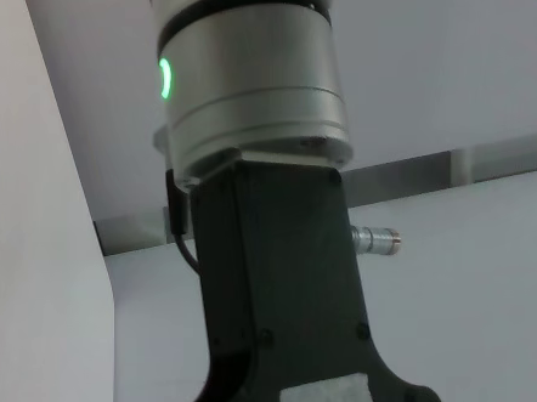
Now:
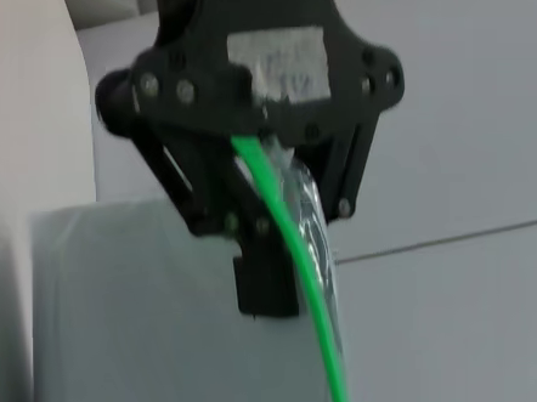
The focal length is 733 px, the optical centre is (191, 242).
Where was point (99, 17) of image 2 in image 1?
[128, 243]
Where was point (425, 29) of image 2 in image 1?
[443, 268]
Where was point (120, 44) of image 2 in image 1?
[148, 269]
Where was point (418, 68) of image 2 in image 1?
[439, 307]
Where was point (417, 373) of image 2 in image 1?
out of view
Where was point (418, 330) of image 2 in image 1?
out of view
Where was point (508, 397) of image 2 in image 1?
out of view
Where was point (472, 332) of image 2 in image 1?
out of view
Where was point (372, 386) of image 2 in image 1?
out of view
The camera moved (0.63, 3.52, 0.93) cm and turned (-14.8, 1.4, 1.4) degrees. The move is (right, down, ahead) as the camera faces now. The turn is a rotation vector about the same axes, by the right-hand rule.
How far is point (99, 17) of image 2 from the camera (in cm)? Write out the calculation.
Match in image 1: (128, 243)
Lens distortion: small
Without the rotation = (128, 243) rotated by (14.8, -1.4, -1.4) degrees = (105, 51)
Disparity in y = 51 - 17 = 34 px
Pixels from centre = 51 - 242 = -191 px
Depth = (focal length * move down - pixels from centre * move ahead) / disparity = (733 * 3.52 - (-191) * 0.93) / 34 = (2580.16 - (-177.63)) / 34 = 2757.79 / 34 = 81.1 cm
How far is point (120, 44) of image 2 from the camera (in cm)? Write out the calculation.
Match in image 1: (148, 269)
Lens distortion: small
Without the rotation = (148, 269) rotated by (14.8, -1.4, -1.4) degrees = (127, 78)
Disparity in y = 78 - 44 = 34 px
Pixels from centre = 78 - 242 = -164 px
Depth = (focal length * move down - pixels from centre * move ahead) / disparity = (733 * 3.52 - (-164) * 0.93) / 34 = (2580.16 - (-152.52)) / 34 = 2732.68 / 34 = 80.4 cm
